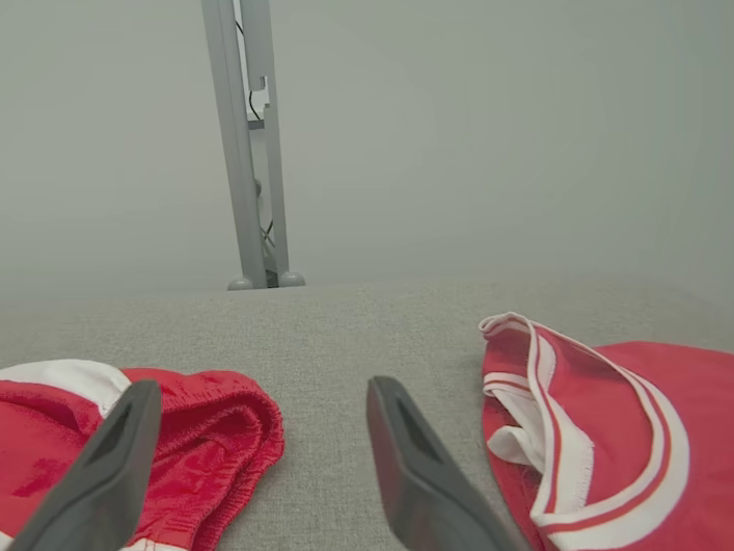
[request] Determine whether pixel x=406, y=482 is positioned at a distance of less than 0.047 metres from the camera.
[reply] No
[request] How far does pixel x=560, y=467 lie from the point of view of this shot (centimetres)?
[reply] 22.7
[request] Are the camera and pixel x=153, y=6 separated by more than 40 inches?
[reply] No
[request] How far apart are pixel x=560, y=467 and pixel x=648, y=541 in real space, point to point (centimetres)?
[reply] 4.0
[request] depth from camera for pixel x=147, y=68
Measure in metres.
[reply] 0.628
